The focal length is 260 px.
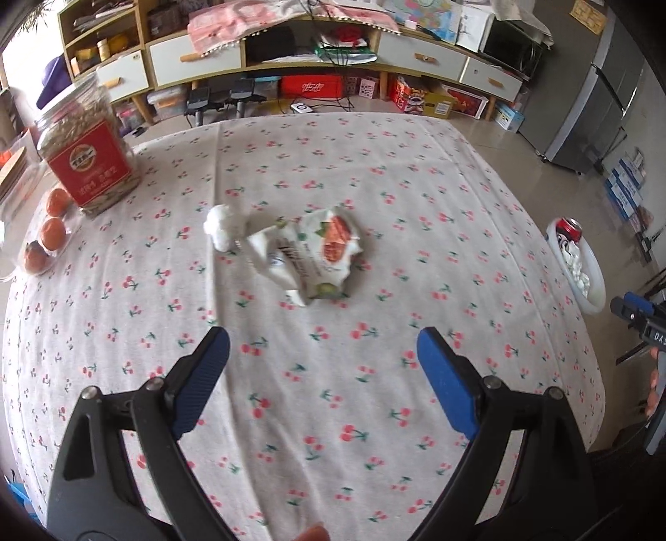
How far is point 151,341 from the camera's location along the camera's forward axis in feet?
0.51

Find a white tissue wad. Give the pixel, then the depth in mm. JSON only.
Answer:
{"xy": [223, 227], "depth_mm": 187}

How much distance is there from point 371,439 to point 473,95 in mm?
1581

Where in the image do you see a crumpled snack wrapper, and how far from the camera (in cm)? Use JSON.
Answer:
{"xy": [310, 258], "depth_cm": 20.5}

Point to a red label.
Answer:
(90, 160)

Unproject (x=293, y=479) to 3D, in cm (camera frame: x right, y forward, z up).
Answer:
(-1.9, 12.1, -14.1)

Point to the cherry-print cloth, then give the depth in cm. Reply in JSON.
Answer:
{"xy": [333, 395], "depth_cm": 15.5}

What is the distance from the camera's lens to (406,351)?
0.17m

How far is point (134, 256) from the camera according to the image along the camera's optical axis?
0.615 ft

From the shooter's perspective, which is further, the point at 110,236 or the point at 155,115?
the point at 155,115

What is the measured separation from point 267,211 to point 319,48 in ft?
3.26

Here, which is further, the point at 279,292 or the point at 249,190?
the point at 249,190

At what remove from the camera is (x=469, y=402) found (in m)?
0.06

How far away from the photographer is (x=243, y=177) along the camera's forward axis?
0.25 meters

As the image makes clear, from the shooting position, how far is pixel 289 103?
3.083 feet

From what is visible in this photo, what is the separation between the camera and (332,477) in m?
0.12

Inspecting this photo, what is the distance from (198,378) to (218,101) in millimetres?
1081

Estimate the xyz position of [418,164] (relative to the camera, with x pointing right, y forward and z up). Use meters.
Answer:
(0.118, 0.283, 0.119)

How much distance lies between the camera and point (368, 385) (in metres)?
0.16

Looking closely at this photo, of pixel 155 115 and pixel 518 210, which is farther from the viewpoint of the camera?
pixel 155 115

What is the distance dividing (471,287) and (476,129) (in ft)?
4.32
